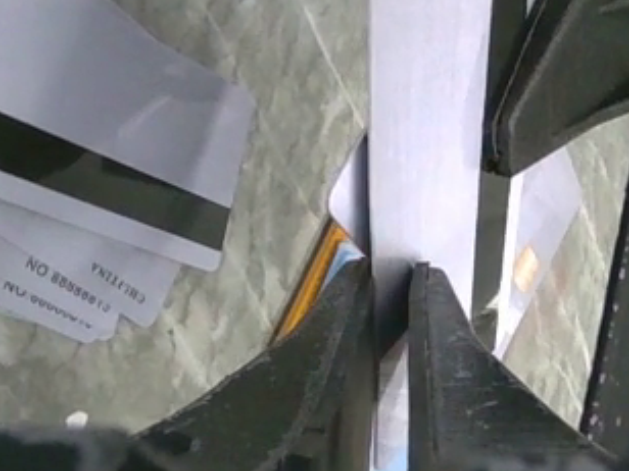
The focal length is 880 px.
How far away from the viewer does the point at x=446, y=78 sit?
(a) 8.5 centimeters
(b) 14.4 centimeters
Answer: b
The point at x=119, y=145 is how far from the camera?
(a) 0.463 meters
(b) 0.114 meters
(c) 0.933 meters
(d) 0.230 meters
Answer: d
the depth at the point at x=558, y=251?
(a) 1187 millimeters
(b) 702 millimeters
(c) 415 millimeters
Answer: c
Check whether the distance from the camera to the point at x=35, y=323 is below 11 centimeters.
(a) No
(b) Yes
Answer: a
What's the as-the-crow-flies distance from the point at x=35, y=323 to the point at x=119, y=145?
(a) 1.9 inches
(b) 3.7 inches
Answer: a
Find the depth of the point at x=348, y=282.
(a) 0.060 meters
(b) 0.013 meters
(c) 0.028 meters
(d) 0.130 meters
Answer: d
